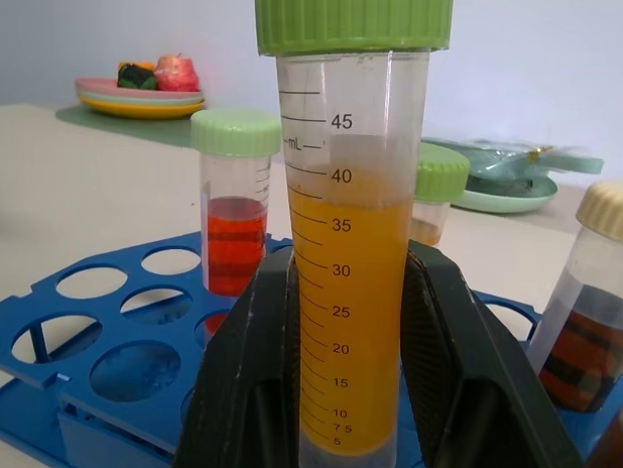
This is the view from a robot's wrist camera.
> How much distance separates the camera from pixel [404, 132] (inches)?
2.8 inches
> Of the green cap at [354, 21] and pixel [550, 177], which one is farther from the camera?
Pixel [550, 177]
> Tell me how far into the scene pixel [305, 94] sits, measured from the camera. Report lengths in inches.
2.7 inches
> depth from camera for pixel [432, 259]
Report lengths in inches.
3.2 inches
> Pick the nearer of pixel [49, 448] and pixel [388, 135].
Pixel [388, 135]
